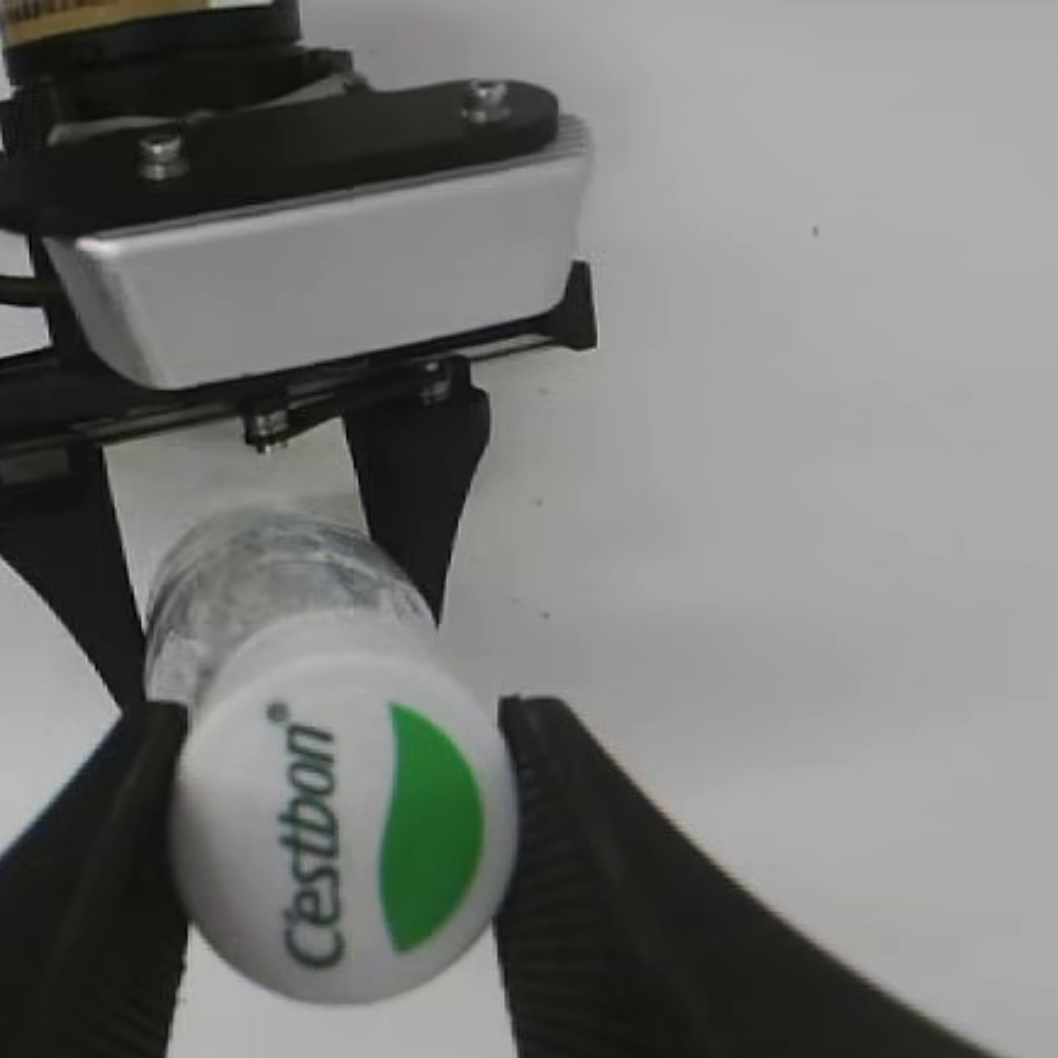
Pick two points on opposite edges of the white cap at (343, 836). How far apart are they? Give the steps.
Real size ≈ 3.2 cm
Endpoints: (343, 613), (343, 1003)
Size in the image = 1003 − 613 = 390 px
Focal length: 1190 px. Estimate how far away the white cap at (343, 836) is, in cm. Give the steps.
Distance = focal length × real size ÷ size in the image = 1190 × 3.2 ÷ 390 = 9.8 cm
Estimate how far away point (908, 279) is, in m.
0.349
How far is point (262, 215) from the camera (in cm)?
14.7
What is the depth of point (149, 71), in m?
0.196
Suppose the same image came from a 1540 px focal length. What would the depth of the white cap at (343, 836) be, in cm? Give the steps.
Distance = focal length × real size ÷ size in the image = 1540 × 3.2 ÷ 390 = 12.6 cm
